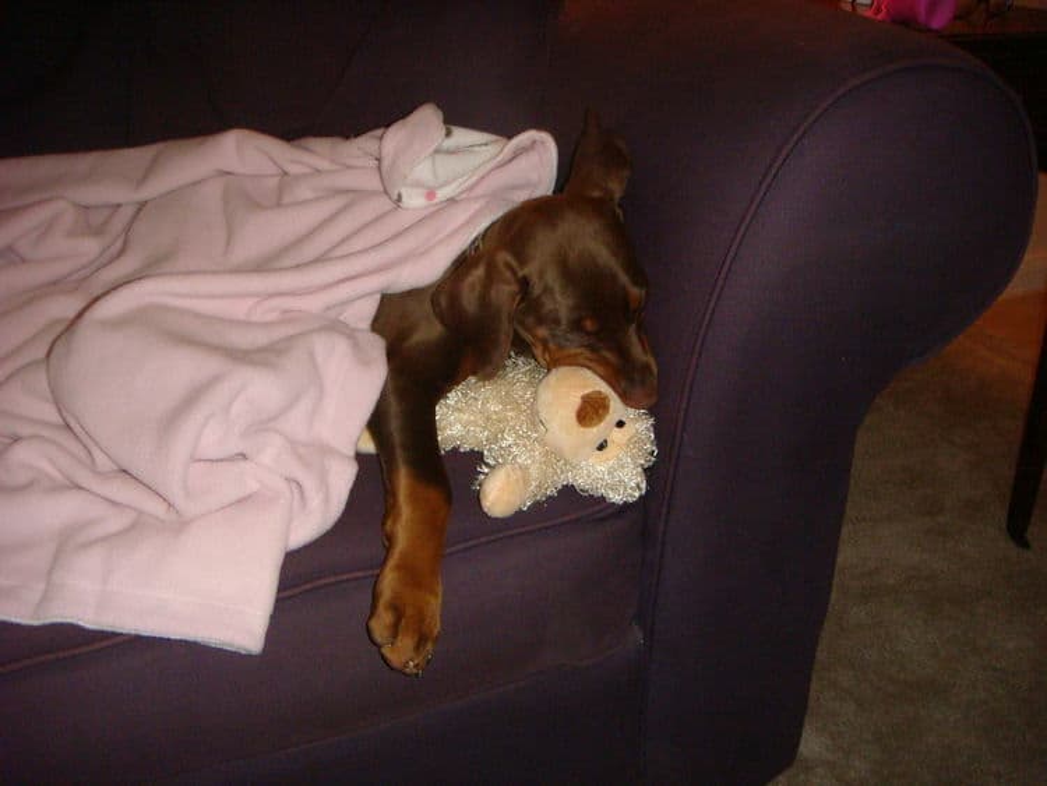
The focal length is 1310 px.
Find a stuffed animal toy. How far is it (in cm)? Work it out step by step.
Pixel: (547, 434)
Endpoints: (436, 415), (654, 454)
Size in the image = √((654 − 436)² + (454 − 415)²) = 221 px
True size ≈ 19.0 cm
Depth = focal length × true size / size in the image = 1310 × 19.0 / 221 = 112.6 cm
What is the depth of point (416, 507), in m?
1.08
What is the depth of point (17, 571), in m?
1.00
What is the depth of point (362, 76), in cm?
139.5
